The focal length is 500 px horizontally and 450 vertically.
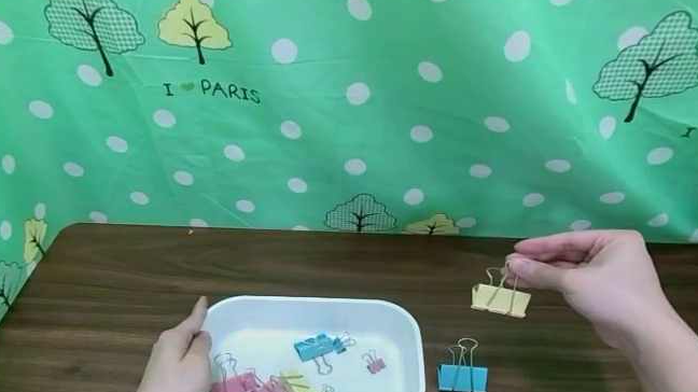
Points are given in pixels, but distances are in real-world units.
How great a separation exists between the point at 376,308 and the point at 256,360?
6.23 inches

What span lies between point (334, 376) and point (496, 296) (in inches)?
8.22

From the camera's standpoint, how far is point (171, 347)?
46.3 centimetres

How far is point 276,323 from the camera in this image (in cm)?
58.0

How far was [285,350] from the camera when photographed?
569mm

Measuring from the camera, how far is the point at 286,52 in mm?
554

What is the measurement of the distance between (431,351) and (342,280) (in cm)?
16.5

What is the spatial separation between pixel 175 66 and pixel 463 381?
0.503 m

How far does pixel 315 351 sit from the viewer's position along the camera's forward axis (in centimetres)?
57.1

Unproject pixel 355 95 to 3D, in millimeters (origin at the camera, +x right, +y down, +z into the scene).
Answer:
(6, -122, 593)

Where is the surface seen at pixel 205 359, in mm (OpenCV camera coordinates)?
(-141, 177, 463)

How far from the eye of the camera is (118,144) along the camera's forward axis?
658mm

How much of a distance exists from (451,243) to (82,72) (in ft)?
1.788

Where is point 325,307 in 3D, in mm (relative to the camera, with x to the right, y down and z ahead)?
(-27, 148, 587)

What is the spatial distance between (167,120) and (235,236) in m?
0.214

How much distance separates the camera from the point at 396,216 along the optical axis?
72.0 cm

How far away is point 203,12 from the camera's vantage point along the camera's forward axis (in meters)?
0.534

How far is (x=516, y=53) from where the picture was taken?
489mm
